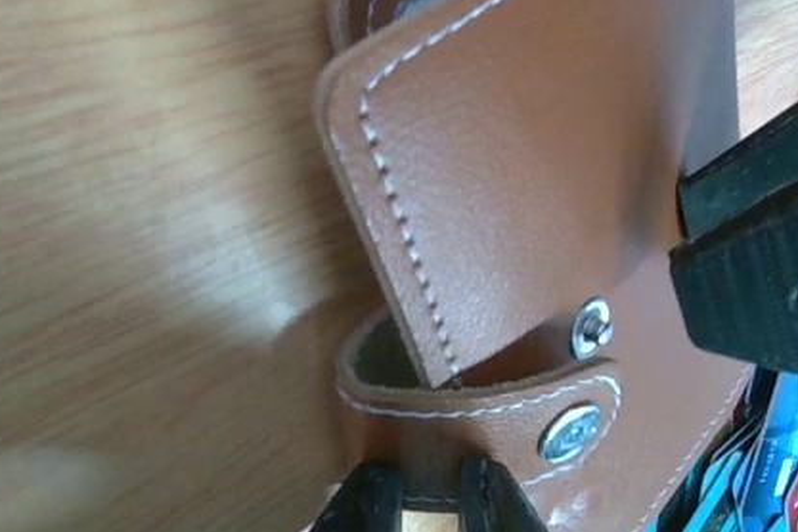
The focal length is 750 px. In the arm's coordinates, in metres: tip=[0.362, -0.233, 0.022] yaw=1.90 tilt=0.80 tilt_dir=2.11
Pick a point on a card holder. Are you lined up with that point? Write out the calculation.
Card holder: pixel (527, 87)
Spot straight below the gripper: (429, 500)
Offset right in the image ~ 0.008 m
Offset up in the image ~ 0.052 m
Image right, in the arm's axes = (cos(yaw), sin(yaw)) = (cos(1.90), sin(1.90)) = (-0.323, 0.946)
Image up, in the arm's axes = (-sin(yaw), cos(yaw)) = (-0.946, -0.323)
Move = offset right * image right + offset up * image up = 0.008 * (-0.323, 0.946) + 0.052 * (-0.946, -0.323) = (-0.052, -0.009) m
Target = tip + move = (0.362, -0.233) + (-0.052, -0.009) = (0.310, -0.242) m
Distance to move = sqrt((-0.052)**2 + (-0.009)**2) = 0.053 m
Lined up (within 0.02 m)? 0.053 >= 0.02, so no
